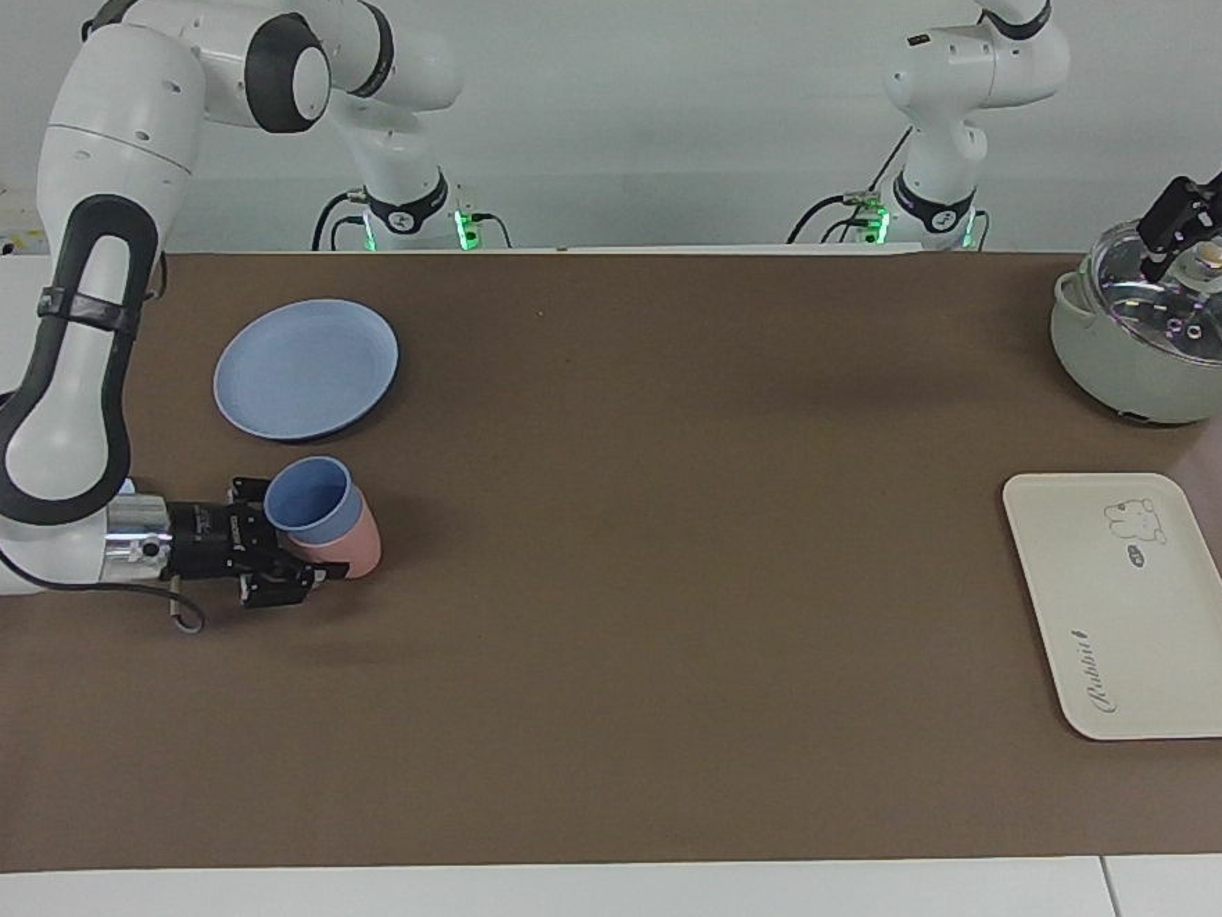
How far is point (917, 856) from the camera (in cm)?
78.9
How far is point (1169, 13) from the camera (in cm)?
163.9
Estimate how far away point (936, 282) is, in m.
1.217
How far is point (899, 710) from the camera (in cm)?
87.2
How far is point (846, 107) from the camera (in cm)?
177.3
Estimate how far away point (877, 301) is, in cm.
120.3
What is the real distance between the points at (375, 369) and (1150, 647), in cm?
96.7
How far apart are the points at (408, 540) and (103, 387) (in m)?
0.378
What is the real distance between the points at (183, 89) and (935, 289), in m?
0.932
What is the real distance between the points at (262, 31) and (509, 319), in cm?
46.9
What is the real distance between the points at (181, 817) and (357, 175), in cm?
85.4
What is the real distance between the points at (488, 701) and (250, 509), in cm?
30.6
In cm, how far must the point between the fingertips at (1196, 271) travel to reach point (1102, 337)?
28.9
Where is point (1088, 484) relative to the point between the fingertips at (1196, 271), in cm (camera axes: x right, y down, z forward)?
3.9, 20.9, 27.7
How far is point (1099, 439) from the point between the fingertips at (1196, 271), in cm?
36.7
